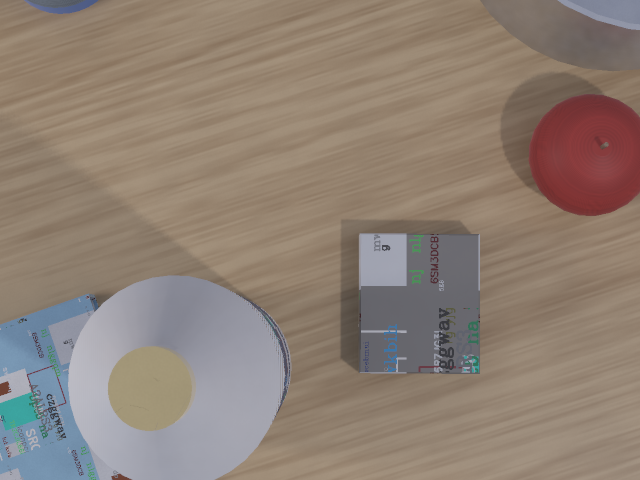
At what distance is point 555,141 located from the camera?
2.408 ft

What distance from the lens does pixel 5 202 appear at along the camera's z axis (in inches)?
31.01

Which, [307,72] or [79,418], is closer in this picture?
[79,418]

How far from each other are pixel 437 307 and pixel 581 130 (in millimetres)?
129

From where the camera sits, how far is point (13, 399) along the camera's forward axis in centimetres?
75.8

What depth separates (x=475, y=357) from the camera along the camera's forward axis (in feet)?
2.478

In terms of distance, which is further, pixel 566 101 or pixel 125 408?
pixel 566 101

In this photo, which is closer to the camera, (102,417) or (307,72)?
(102,417)

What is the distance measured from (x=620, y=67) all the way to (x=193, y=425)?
1.307 ft

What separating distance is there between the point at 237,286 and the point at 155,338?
0.284 m

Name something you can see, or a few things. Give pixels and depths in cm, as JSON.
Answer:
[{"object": "box", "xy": [419, 303], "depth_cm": 75.8}]

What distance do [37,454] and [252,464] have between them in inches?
4.88

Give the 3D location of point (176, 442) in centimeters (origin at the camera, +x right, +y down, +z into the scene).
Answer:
(-5.5, 7.8, 50.7)

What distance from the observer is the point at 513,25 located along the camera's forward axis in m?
0.774

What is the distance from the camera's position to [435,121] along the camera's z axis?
2.596ft

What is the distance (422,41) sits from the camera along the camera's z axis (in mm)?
795

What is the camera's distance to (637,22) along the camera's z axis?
0.792 meters

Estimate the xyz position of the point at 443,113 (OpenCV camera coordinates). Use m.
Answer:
(0.074, -0.076, 0.792)
